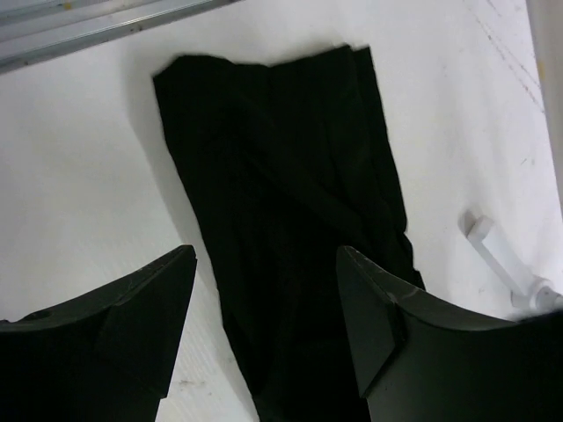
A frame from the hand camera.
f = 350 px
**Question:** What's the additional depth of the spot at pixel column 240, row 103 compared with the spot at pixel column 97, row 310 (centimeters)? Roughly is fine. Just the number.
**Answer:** 21

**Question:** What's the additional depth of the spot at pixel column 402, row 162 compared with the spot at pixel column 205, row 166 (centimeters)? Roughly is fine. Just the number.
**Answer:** 9

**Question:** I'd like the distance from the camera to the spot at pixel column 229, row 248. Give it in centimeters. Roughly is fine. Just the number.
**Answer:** 29

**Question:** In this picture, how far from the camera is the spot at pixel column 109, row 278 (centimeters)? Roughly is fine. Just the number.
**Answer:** 26

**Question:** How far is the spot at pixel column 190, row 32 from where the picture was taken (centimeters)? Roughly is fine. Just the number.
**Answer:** 28

